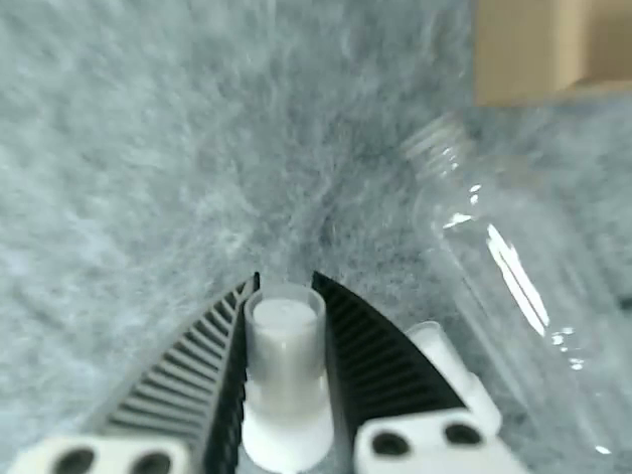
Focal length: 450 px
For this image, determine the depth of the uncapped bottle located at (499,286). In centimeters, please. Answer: 16.4 cm or so.
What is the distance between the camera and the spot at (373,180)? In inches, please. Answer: About 6.3 in.
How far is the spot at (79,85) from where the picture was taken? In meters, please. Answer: Roughly 0.156 m.
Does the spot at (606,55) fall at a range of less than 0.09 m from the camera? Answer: No
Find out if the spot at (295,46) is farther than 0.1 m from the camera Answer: Yes
